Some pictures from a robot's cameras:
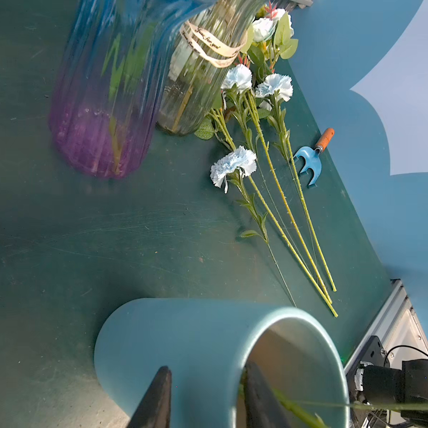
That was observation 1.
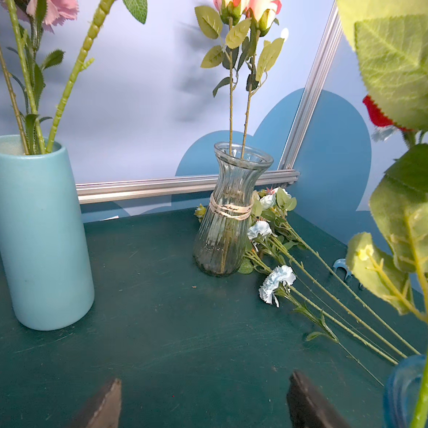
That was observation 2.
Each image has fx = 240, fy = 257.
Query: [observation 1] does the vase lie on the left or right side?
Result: Left.
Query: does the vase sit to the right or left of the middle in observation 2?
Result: Left.
